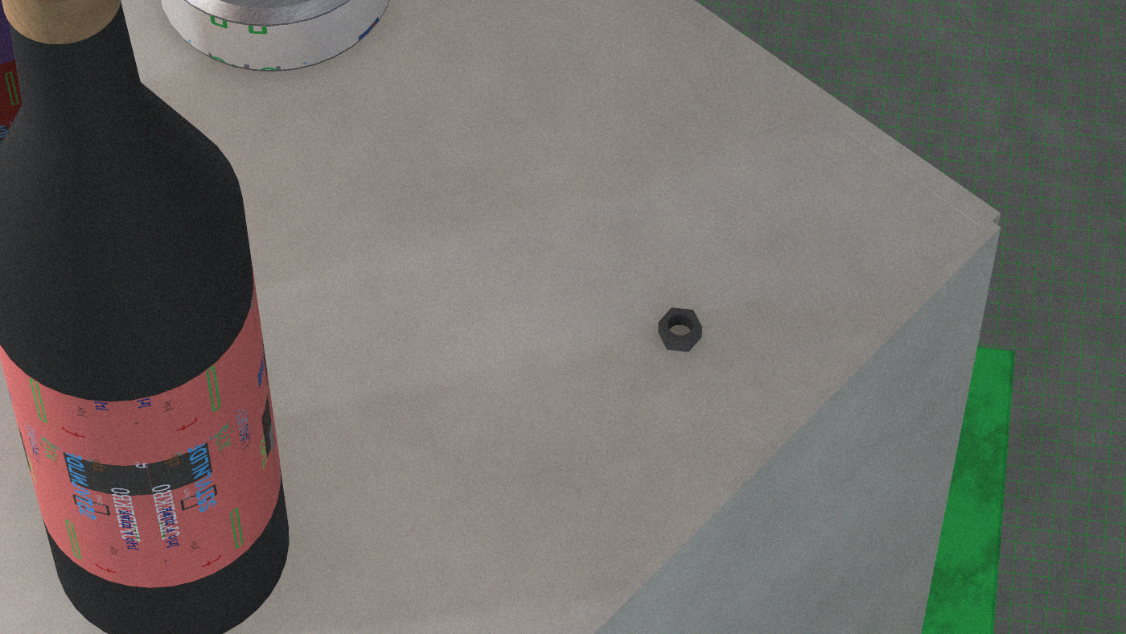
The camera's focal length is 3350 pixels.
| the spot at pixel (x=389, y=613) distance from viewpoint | 1.071 m |
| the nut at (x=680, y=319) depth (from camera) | 1.128 m |
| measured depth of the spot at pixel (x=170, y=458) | 0.969 m |
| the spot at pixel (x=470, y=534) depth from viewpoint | 1.087 m |
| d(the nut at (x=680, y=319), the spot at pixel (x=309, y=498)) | 0.140 m |
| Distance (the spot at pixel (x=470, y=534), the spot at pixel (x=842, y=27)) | 1.801 m |
